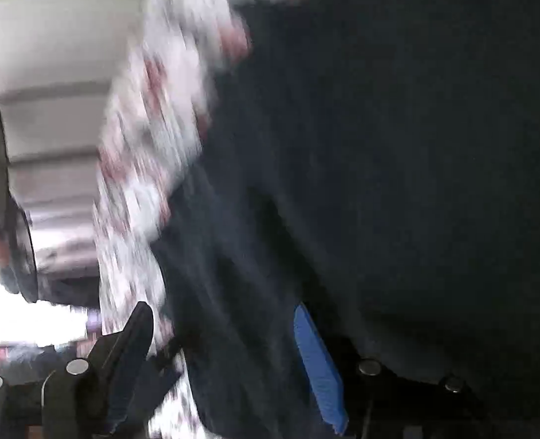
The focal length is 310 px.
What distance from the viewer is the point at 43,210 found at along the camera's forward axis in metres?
0.914

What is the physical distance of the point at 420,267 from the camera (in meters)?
0.097

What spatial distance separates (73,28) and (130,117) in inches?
20.13

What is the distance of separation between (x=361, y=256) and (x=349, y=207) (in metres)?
0.020

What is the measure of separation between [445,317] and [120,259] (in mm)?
446

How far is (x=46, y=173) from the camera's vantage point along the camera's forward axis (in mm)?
800

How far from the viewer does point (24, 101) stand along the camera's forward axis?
0.580 m

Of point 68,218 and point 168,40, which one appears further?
point 68,218

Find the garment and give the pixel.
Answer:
[420,166]

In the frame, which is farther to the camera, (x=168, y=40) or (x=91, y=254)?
(x=91, y=254)

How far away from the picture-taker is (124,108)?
302mm

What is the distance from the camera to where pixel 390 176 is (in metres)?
0.102

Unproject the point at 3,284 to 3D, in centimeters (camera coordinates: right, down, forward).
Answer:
(-83.6, 20.4, 67.4)

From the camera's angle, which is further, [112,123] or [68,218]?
[68,218]

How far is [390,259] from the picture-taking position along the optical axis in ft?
0.350

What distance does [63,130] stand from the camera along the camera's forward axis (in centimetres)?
73.9

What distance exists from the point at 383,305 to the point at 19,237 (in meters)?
1.049

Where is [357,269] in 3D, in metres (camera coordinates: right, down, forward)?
(0.036, 0.020, 0.118)
